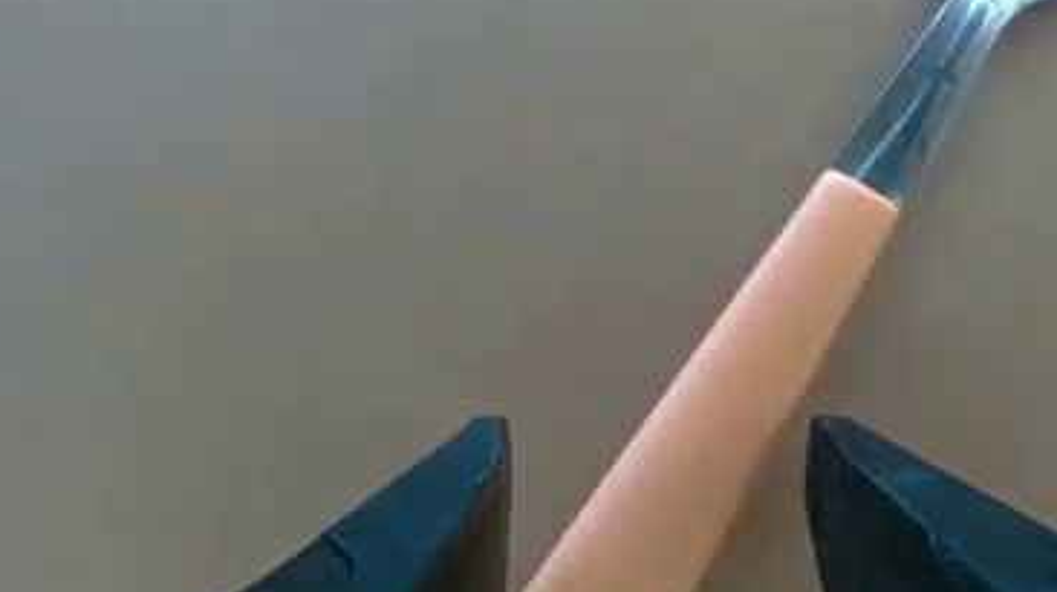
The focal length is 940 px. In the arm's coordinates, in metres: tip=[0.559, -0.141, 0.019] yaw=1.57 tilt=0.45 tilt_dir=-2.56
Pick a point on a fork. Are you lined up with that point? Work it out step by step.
Fork: pixel (691, 457)
Spot straight below the gripper: (700, 464)
Error right in the image ~ -0.001 m
Error up in the image ~ 0.001 m
Image right, in the arm's axes = (cos(yaw), sin(yaw)) = (cos(1.57), sin(1.57)) = (0.001, 1.000)
Image up, in the arm's axes = (-sin(yaw), cos(yaw)) = (-1.000, 0.001)
Move = error right * image right + error up * image up = -0.001 * (0.001, 1.000) + 0.001 * (-1.000, 0.001) = (-0.001, -0.001) m
Target = tip + move = (0.559, -0.141) + (-0.001, -0.001) = (0.558, -0.142) m
Length of the move = sqrt((-0.001)**2 + (-0.001)**2) = 0.001 m
Lined up (within 0.02 m)? 0.001 < 0.02, so yes
